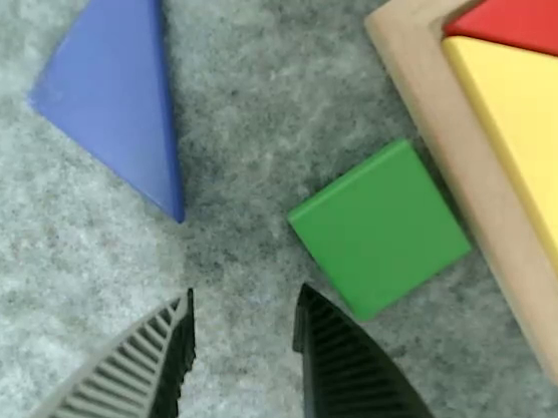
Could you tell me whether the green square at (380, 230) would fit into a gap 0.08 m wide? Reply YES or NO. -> YES
